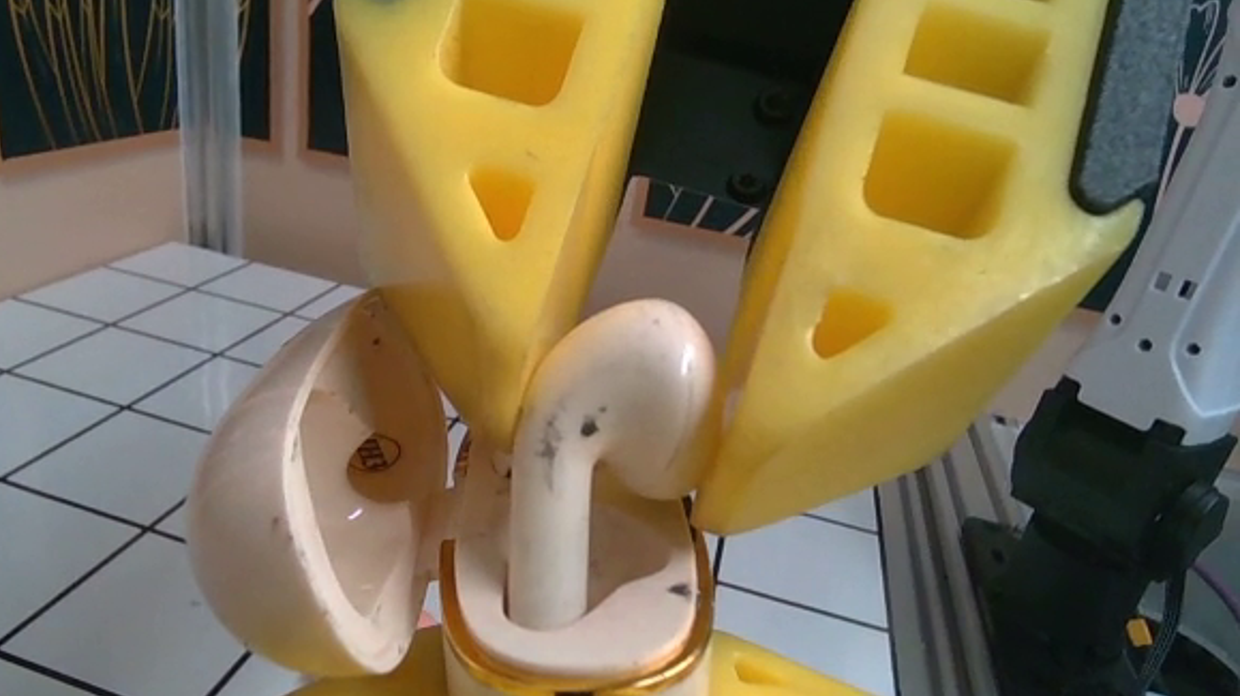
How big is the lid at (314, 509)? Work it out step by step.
True size ≈ 3.1 cm
Opposite edges: (286, 665), (352, 303)
Size in the image = sqrt((352 - 286)^2 + (665 - 303)^2) = 368 px
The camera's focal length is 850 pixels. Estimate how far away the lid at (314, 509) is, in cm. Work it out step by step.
Depth = focal length * true size / size in the image = 850 * 3.1 / 368 = 7.2 cm
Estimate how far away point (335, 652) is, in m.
0.062
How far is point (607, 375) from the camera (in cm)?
6.4
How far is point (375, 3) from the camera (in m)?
0.071
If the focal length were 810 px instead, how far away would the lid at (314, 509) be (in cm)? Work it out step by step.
Depth = focal length * true size / size in the image = 810 * 3.1 / 368 = 6.8 cm
